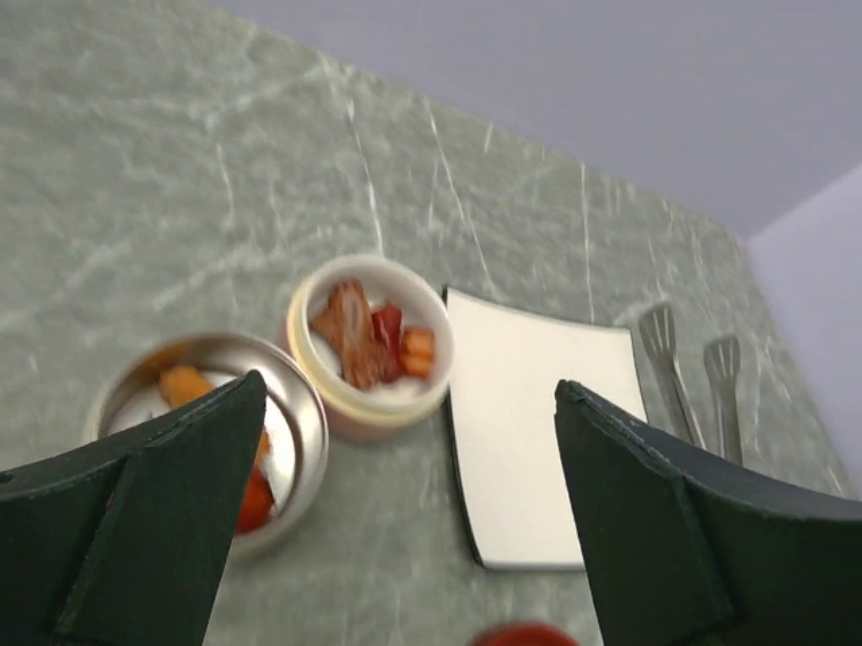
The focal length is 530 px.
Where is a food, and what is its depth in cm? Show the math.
Location: (379, 353)
Opposite edges: (323, 308), (418, 377)
Size in pixels = sqrt((418 - 323)**2 + (377 - 308)**2) = 117 px
Real size ~ 7.9 cm
Distance from the camera = focal length * real size / size in pixels = 530 * 7.9 / 117 = 35.8 cm
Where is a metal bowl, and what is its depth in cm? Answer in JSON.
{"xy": [129, 400], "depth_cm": 27.3}
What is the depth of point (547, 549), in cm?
36.2
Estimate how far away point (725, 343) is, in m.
0.66
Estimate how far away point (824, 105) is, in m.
0.67
